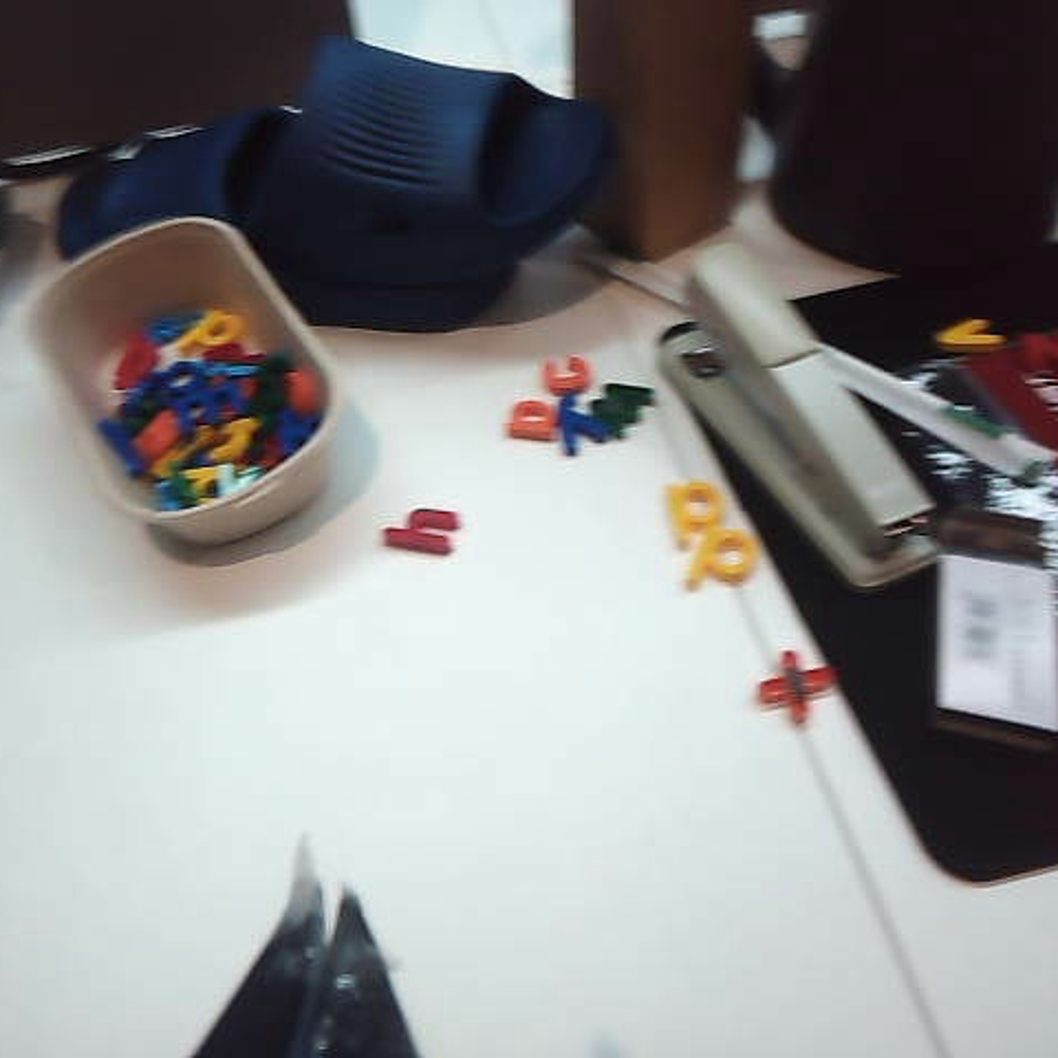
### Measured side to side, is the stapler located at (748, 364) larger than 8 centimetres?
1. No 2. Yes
1

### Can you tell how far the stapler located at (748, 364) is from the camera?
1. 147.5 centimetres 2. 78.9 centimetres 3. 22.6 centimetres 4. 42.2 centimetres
4

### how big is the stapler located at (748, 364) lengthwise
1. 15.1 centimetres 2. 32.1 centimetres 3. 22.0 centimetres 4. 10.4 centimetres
1

